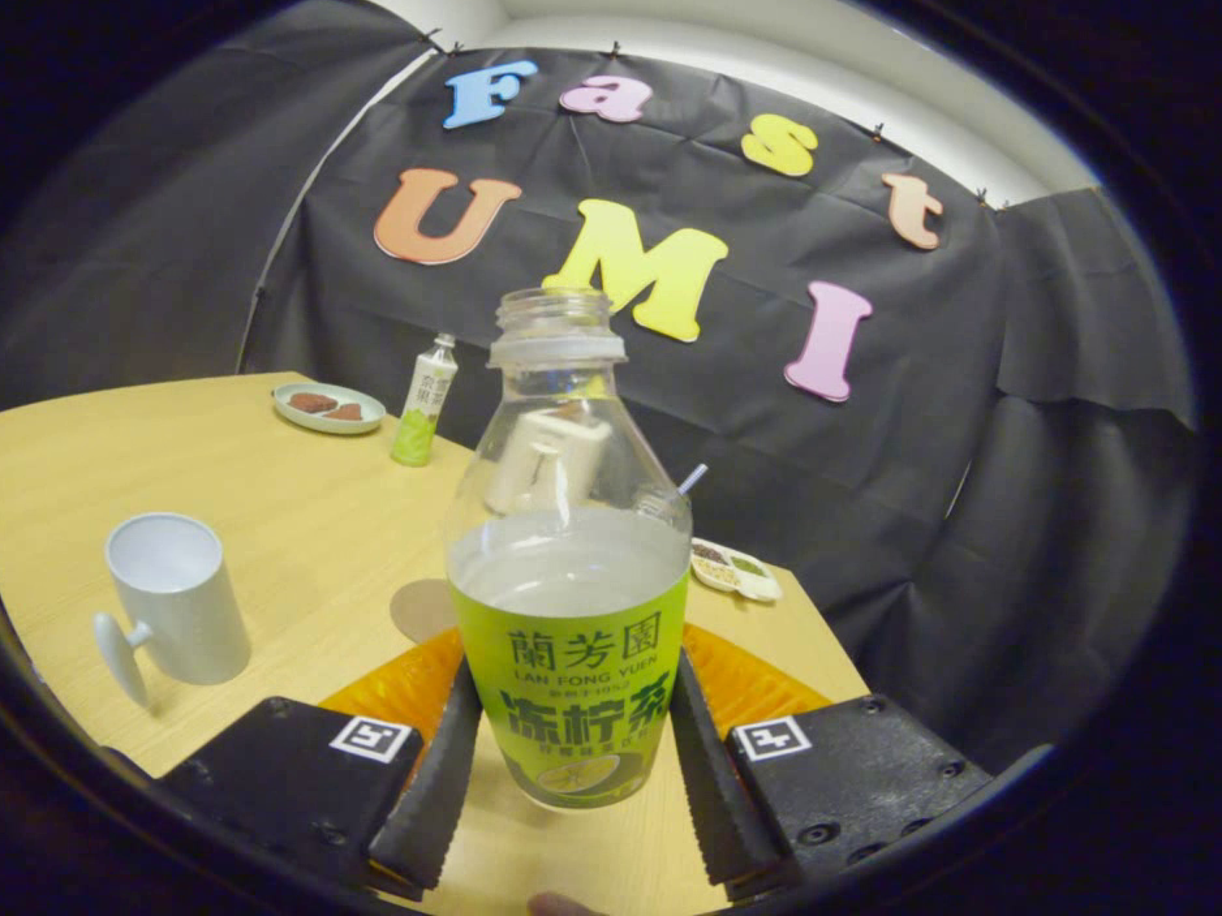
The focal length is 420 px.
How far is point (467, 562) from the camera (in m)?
0.091
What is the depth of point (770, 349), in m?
0.783
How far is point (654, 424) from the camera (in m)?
0.845
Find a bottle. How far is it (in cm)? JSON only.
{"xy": [571, 510], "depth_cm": 8.9}
